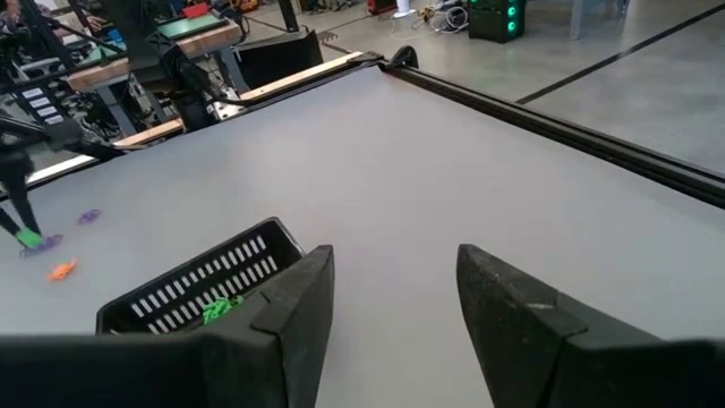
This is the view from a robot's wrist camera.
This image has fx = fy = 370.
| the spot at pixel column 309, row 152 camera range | 52.5 cm |
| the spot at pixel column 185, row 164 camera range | 58.7 cm |
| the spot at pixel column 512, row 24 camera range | 303.1 cm |
